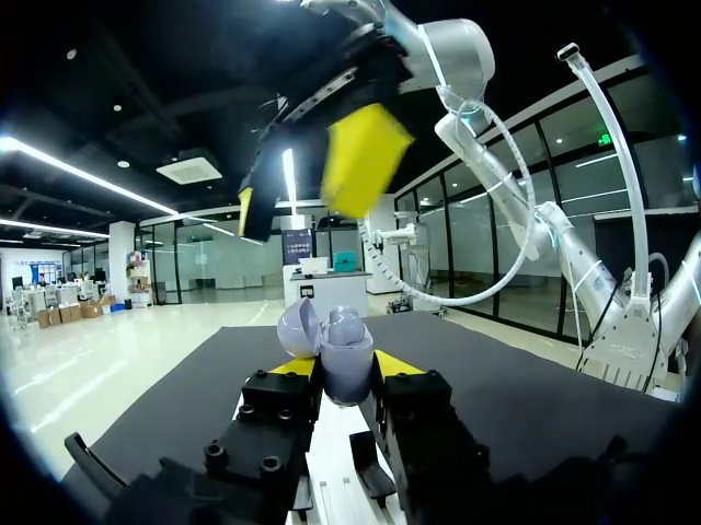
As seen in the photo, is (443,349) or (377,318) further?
(377,318)

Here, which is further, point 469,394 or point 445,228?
point 445,228

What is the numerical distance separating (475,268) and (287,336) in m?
3.319

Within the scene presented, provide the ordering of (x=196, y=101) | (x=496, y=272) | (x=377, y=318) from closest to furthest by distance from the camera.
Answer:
(x=377, y=318), (x=196, y=101), (x=496, y=272)

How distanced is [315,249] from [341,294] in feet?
7.121

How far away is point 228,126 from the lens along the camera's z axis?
6.897 ft

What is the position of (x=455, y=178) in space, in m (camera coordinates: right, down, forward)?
(1.550, -1.346, 3.127)

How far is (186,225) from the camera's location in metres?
4.148

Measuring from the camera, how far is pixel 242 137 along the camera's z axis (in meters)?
2.397

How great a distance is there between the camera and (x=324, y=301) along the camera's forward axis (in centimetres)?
248.8

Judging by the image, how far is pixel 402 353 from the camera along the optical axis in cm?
42.8

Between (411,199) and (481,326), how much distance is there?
281.0 centimetres

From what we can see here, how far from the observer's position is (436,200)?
12.123 ft

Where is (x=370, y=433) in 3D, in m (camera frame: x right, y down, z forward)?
(0.014, 0.139, 0.155)

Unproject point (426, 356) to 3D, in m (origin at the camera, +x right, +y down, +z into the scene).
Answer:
(0.138, 0.171, 0.401)

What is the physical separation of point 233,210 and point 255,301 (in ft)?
6.431

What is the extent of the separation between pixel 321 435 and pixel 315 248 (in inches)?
174.40

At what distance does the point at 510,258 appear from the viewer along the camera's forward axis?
2318mm

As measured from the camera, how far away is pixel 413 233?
3.051m

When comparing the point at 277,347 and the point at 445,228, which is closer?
the point at 277,347

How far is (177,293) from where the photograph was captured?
3980 mm

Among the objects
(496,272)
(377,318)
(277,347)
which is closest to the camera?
(277,347)

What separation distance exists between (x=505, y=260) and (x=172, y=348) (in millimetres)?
4003
